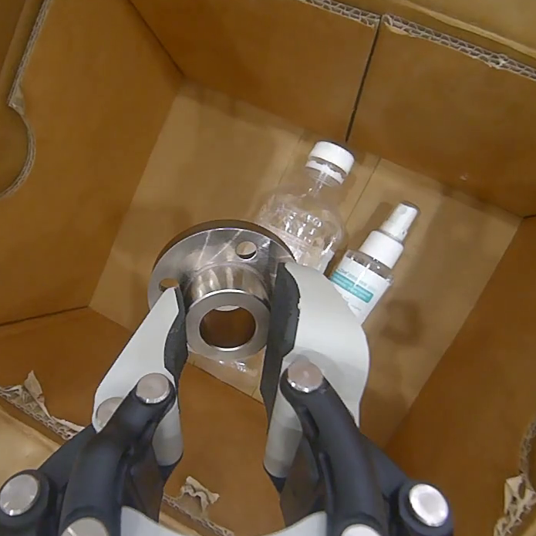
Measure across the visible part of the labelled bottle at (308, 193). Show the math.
Actual size: about 5.5 cm
Edge pixels: (287, 175), (343, 224)
Size in pixels = sqrt((343 - 287)^2 + (224 - 175)^2) = 74 px
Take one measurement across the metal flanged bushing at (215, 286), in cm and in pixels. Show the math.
Actual size: about 4.9 cm
Edge pixels: (194, 352), (237, 220)
Size in pixels = sqrt((237 - 194)^2 + (352 - 220)^2) = 139 px
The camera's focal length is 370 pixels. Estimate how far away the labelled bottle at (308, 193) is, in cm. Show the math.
Distance = focal length * actual size / size in pixels = 370 * 5.5 / 74 = 27.5 cm
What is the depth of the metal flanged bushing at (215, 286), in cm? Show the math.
Distance = focal length * actual size / size in pixels = 370 * 4.9 / 139 = 13.0 cm
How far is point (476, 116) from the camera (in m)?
0.166
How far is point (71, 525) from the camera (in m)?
0.059
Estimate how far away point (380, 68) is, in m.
0.165
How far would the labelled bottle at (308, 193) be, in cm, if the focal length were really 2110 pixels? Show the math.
Distance = focal length * actual size / size in pixels = 2110 * 5.5 / 74 = 156.8 cm
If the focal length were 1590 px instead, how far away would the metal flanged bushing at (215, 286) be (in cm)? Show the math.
Distance = focal length * actual size / size in pixels = 1590 * 4.9 / 139 = 56.1 cm
